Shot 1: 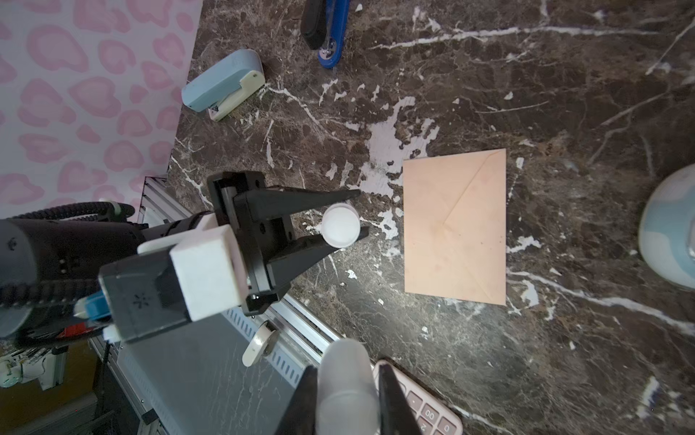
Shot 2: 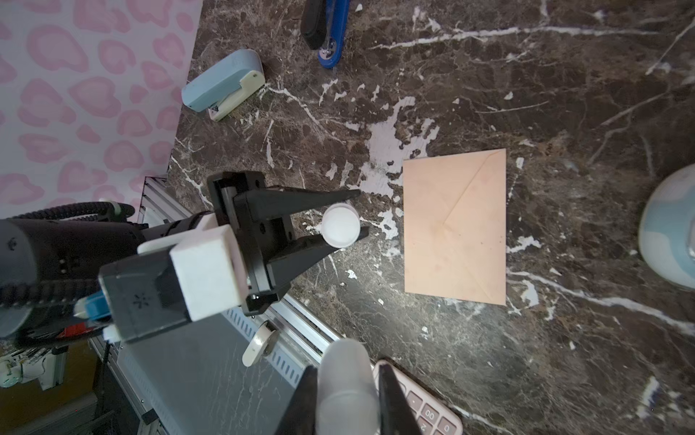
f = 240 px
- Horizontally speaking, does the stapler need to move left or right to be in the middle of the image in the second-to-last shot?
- right
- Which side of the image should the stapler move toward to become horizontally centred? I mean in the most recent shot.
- right
